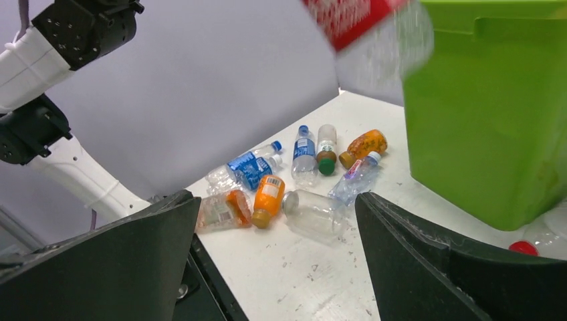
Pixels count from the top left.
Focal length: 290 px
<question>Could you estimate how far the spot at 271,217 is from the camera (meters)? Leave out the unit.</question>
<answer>0.647</answer>
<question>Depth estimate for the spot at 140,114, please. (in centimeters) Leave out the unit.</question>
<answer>75.0</answer>
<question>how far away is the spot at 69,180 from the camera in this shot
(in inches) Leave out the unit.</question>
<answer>18.0</answer>
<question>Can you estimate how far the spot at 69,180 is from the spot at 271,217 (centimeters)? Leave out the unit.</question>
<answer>38.1</answer>
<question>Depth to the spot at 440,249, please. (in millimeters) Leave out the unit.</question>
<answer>74</answer>
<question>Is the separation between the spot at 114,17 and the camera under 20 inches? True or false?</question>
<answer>true</answer>
